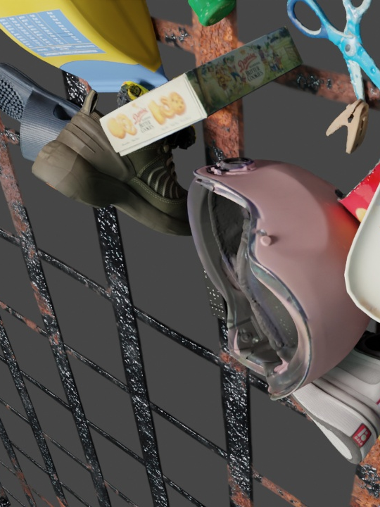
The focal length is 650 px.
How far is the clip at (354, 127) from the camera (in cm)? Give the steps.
Endpoints: (361, 99), (328, 136)
Physical size ≈ 4.6 cm
Apparent size = √((361 − 328)² + (136 − 99)²) = 50 px
Depth = focal length × physical size ÷ apparent size = 650 × 4.6 ÷ 50 = 59.8 cm
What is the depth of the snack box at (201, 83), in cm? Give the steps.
Endpoints: (107, 139), (294, 46)
Physical size ≈ 19.9 cm
Apparent size = √((294 − 107)² + (139 − 46)²) = 209 px
Depth = focal length × physical size ÷ apparent size = 650 × 19.9 ÷ 209 = 61.9 cm
